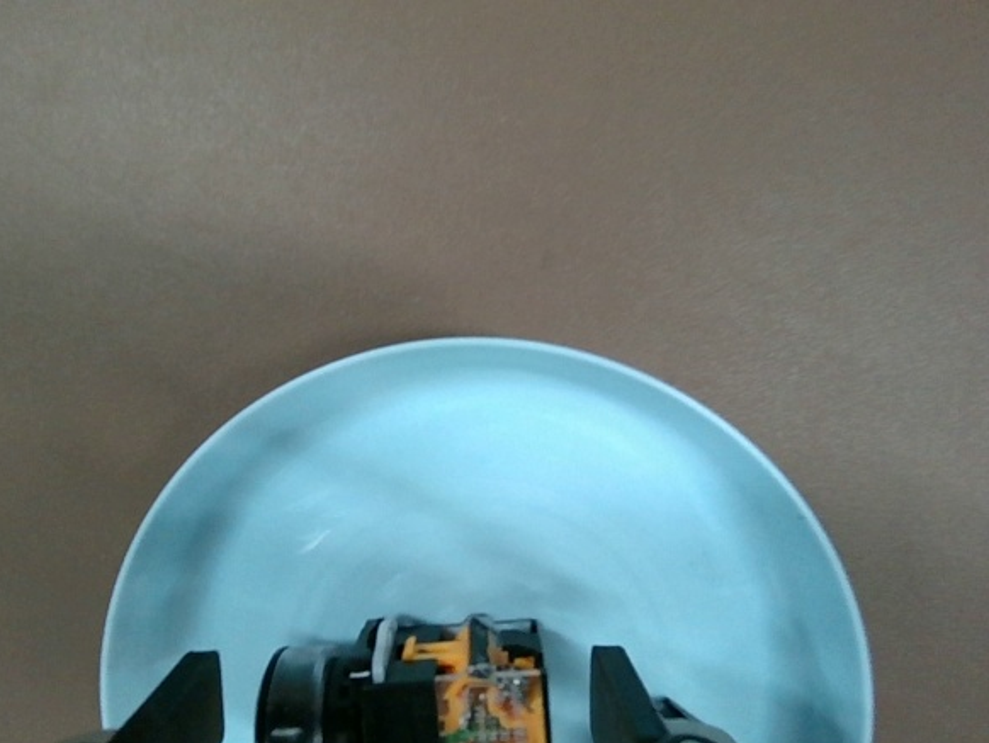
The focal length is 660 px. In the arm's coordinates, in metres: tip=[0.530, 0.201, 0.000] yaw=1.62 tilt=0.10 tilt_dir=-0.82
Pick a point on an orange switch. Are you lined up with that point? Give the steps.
Orange switch: at (410, 728)
Where the gripper would land: (409, 664)
Error right in the image: about 0.003 m
Error up in the image: about -0.005 m
Image right, in the arm's axes = (cos(yaw), sin(yaw)) = (cos(1.62), sin(1.62)) = (-0.049, 0.999)
Image up, in the arm's axes = (-sin(yaw), cos(yaw)) = (-0.999, -0.049)
Move = error right * image right + error up * image up = 0.003 * (-0.049, 0.999) + (-0.005) * (-0.999, -0.049) = (0.005, 0.003) m
New position = tip + move = (0.530, 0.201) + (0.005, 0.003) = (0.535, 0.204) m
Distance to move = sqrt(0.005^2 + 0.003^2) = 0.006 m
Lined up (within 0.02 m)? 0.006 < 0.02, so yes
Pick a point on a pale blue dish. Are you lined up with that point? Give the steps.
Pale blue dish: at (497, 458)
Where the gripper would land: (409, 664)
Error right in the image: about 0.022 m
Error up in the image: about 0.051 m
Image right, in the arm's axes = (cos(yaw), sin(yaw)) = (cos(1.62), sin(1.62)) = (-0.049, 0.999)
Image up, in the arm's axes = (-sin(yaw), cos(yaw)) = (-0.999, -0.049)
Move = error right * image right + error up * image up = 0.022 * (-0.049, 0.999) + 0.051 * (-0.999, -0.049) = (-0.052, 0.019) m
New position = tip + move = (0.530, 0.201) + (-0.052, 0.019) = (0.478, 0.220) m
Distance to move = sqrt((-0.052)^2 + 0.019^2) = 0.055 m
Lined up (within 0.02 m)? 0.055 >= 0.02, so no
